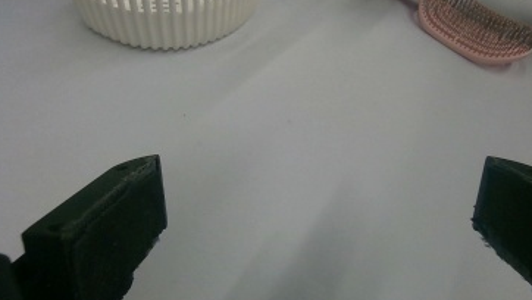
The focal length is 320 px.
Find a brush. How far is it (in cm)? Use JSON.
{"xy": [484, 36], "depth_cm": 31.4}
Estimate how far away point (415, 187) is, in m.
0.197
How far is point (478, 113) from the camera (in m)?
0.258
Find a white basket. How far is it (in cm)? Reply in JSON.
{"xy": [157, 9], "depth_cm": 20.3}
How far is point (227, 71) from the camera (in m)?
0.234
